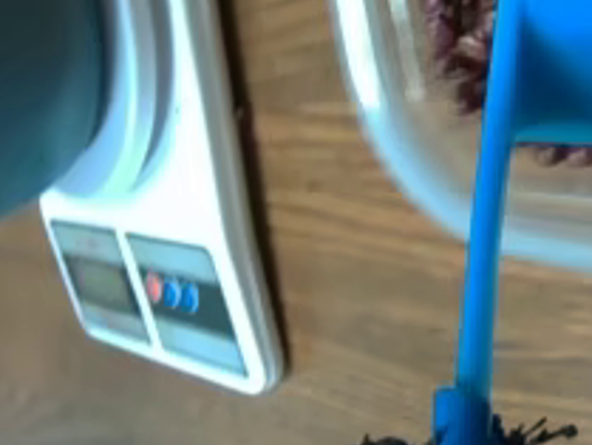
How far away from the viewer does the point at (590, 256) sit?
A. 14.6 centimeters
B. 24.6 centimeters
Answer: A.
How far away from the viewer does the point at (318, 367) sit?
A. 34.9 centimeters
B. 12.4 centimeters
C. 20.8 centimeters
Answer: A.
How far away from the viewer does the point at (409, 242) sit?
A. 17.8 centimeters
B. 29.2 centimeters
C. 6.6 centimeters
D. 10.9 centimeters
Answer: B.
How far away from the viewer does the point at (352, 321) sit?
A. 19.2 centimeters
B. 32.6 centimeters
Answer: B.
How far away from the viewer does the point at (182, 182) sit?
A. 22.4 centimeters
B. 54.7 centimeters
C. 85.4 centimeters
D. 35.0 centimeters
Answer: D.
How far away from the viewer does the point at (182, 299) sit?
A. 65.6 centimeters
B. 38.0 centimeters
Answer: B.
